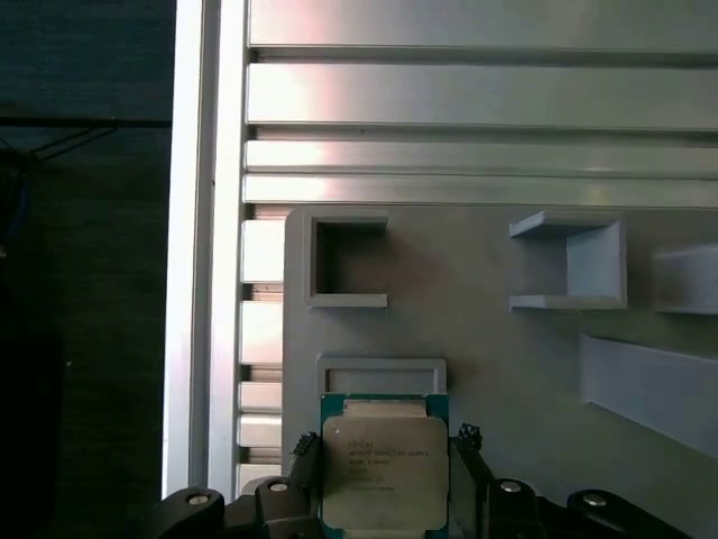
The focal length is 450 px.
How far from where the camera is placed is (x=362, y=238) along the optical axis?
0.213 meters

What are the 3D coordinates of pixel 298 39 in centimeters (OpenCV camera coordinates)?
(-3.0, -11.9, 22.3)

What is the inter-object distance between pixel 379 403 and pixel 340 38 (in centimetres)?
17.8

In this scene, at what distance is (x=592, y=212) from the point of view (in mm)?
175

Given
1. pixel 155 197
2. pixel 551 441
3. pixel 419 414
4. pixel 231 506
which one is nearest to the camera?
pixel 231 506

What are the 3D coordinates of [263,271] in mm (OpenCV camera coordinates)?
(-47, -2, 220)

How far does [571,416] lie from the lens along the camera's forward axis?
209mm

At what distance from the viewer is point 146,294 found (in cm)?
106.1

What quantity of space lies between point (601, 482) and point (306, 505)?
168mm

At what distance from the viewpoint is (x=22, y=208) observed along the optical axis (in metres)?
1.040

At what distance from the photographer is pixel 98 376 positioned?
105.4 cm

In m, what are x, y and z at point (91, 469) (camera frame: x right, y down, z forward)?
(-0.632, 0.461, 1.044)

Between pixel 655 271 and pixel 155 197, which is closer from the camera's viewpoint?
pixel 655 271

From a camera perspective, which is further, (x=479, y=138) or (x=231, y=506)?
(x=479, y=138)

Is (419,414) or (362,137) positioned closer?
(419,414)

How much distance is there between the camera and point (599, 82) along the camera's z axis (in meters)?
0.220

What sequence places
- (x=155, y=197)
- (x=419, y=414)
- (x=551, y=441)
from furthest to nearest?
(x=155, y=197)
(x=551, y=441)
(x=419, y=414)

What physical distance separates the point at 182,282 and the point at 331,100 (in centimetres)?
11.7

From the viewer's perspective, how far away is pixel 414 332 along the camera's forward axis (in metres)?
0.211

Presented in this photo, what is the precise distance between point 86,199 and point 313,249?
112.2 cm

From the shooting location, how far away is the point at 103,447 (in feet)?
3.427

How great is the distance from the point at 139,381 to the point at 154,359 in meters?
0.061

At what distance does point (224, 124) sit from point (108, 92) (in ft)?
3.606
